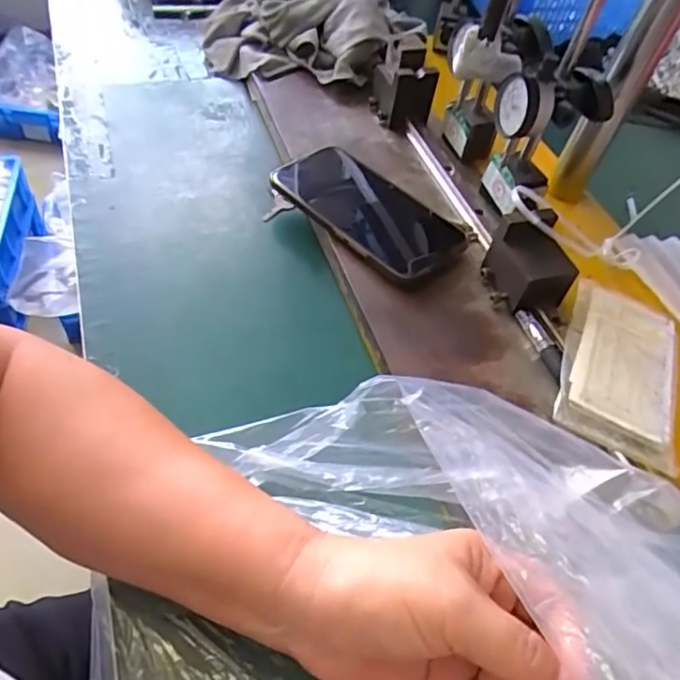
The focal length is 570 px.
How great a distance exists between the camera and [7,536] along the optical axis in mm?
1016

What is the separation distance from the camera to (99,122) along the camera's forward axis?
0.57m

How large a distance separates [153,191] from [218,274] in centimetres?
11.6

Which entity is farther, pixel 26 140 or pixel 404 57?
pixel 26 140

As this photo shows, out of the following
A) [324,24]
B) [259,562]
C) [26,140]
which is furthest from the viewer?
[26,140]

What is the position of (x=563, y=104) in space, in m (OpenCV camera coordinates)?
(0.147, -0.155, 0.402)

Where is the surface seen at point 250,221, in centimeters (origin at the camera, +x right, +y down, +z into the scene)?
(-7.7, -10.0, 49.7)

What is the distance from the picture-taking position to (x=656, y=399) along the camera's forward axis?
364 millimetres

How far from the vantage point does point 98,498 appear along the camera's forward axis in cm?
26.1

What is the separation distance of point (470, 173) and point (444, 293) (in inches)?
7.06

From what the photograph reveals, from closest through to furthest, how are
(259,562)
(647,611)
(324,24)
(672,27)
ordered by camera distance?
(647,611)
(259,562)
(672,27)
(324,24)

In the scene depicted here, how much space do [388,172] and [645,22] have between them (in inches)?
8.04

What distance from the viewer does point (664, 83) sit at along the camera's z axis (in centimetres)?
69.0

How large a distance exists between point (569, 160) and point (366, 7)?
9.87 inches

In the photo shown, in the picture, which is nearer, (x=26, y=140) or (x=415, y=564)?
(x=415, y=564)

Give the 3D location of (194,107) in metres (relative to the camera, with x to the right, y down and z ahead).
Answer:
(-0.151, -0.237, 0.603)

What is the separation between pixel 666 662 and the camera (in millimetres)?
186

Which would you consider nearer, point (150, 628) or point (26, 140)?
point (150, 628)

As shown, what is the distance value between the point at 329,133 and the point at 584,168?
22.4cm

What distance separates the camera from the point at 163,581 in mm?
253

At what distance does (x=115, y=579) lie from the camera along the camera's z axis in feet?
0.91

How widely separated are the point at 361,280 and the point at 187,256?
5.59 inches

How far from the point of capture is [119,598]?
0.909 ft
